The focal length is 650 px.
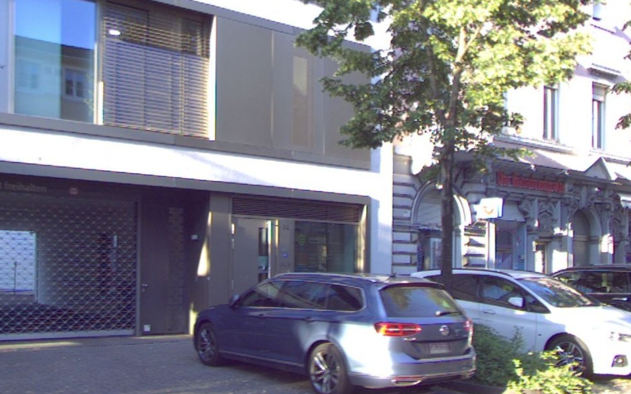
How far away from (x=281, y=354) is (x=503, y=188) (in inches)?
512

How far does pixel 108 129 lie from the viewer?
472 inches

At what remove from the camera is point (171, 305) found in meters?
14.5

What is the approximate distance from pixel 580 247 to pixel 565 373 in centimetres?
1480

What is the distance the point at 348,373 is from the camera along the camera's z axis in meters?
7.50

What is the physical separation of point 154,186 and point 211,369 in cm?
558

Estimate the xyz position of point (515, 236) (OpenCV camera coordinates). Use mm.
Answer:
(5999, 1207, 20784)

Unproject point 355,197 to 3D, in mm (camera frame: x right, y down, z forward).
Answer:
(919, 42, 15922)

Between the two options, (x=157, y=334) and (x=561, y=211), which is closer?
(x=157, y=334)

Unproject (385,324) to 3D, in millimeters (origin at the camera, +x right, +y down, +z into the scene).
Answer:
(753, 1351, 7189)

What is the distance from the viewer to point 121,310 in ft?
49.0

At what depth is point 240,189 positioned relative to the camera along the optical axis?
552 inches

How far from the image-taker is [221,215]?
44.7ft

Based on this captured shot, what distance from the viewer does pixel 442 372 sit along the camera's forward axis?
763 cm

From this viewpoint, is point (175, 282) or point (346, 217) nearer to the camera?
point (175, 282)

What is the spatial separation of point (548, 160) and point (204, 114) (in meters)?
12.1

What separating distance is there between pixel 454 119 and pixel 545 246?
39.6ft

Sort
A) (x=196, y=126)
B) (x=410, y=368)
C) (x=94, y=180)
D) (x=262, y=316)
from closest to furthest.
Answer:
(x=410, y=368) → (x=262, y=316) → (x=94, y=180) → (x=196, y=126)

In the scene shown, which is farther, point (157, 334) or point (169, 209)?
point (169, 209)

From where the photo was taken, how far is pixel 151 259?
44.4 feet

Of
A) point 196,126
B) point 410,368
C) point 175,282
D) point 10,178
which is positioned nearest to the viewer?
point 410,368

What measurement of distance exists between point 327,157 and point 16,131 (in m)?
7.09

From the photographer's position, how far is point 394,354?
7.22 metres
